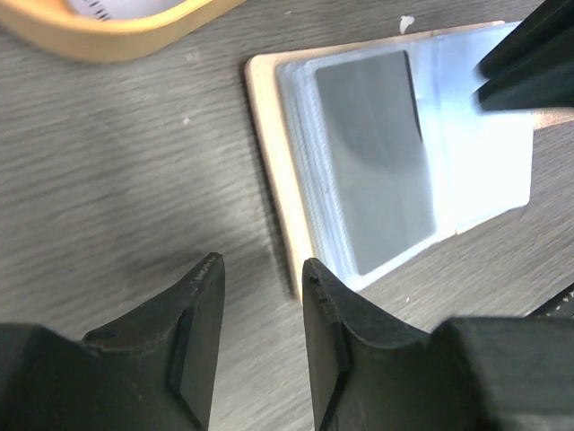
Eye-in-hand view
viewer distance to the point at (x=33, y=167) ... 120 millimeters.
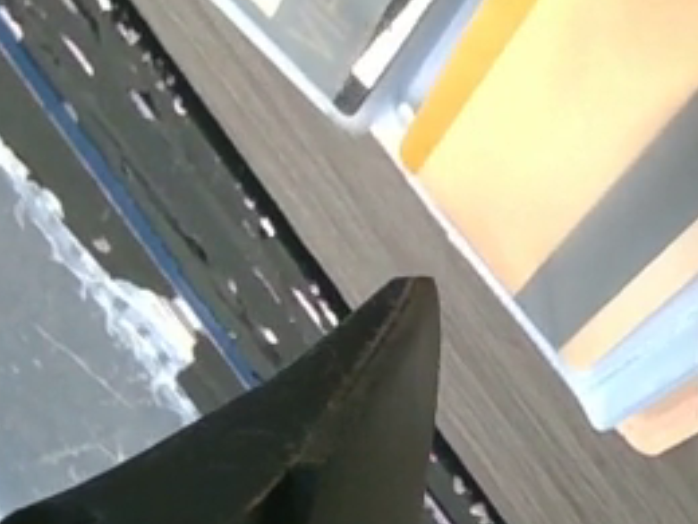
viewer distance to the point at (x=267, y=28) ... 219 millimeters.
